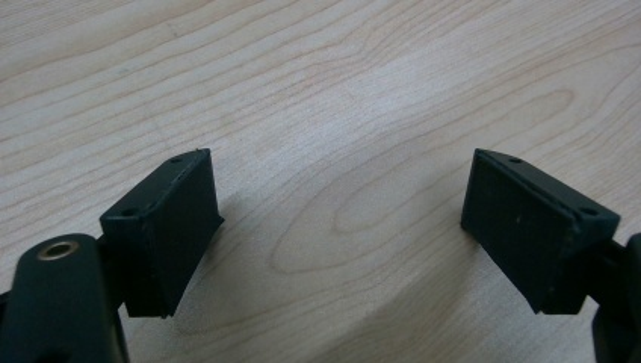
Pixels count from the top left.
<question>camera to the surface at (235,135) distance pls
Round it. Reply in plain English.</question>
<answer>It's roughly 0.11 m from the lens.</answer>
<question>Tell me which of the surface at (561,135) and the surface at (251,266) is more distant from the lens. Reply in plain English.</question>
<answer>The surface at (561,135) is more distant.</answer>
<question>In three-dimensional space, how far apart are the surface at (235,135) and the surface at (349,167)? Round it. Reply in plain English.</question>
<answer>They're about 0.04 m apart.</answer>
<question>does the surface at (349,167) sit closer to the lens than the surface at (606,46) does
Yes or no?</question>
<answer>yes</answer>
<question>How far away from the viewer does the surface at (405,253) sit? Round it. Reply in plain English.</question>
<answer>I'd estimate 0.10 m.</answer>
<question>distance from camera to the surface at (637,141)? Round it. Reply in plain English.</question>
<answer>Looks like 0.12 m.</answer>
